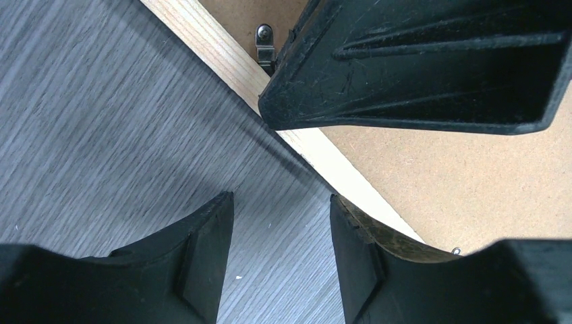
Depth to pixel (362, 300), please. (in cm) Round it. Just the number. 9
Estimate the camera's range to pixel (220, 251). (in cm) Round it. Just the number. 12
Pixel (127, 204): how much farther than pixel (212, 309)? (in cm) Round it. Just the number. 3
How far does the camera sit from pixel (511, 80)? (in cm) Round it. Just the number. 8
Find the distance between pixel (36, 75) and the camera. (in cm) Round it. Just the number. 11
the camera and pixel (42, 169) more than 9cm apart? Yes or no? yes
